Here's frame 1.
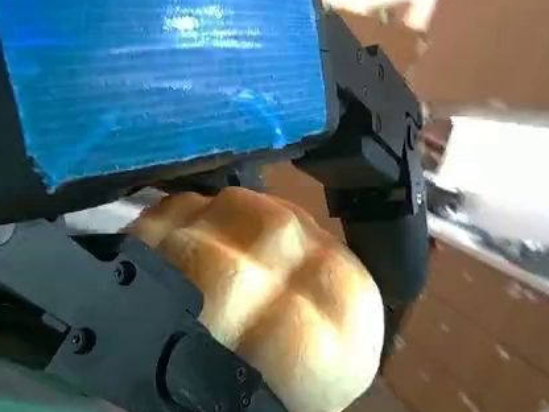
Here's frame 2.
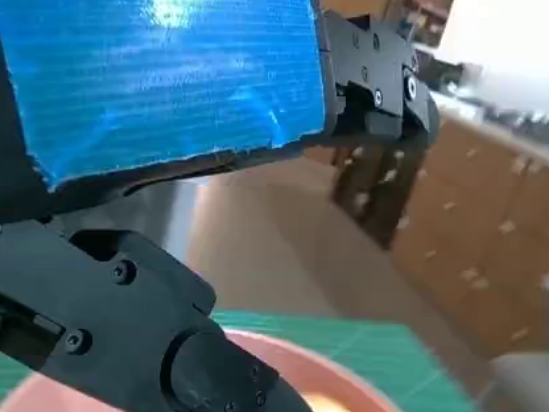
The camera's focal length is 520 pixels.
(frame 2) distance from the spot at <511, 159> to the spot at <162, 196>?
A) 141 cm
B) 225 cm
A
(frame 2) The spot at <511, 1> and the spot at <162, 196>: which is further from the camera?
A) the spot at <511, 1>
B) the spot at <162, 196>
A
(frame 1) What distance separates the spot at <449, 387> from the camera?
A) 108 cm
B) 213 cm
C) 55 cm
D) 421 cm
B
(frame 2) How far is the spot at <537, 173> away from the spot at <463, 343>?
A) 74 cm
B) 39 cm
A
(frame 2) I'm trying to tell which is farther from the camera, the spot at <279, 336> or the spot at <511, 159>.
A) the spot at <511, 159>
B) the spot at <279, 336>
A
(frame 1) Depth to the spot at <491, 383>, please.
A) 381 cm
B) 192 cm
B
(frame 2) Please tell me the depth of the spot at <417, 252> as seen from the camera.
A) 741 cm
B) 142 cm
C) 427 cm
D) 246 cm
D
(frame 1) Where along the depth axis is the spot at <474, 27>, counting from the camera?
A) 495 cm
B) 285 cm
B
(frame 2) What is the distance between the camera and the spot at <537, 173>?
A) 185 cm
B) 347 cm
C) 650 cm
A
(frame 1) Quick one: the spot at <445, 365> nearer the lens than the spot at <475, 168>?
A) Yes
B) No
A
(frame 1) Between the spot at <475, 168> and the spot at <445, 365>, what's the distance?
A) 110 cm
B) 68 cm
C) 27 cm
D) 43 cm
A
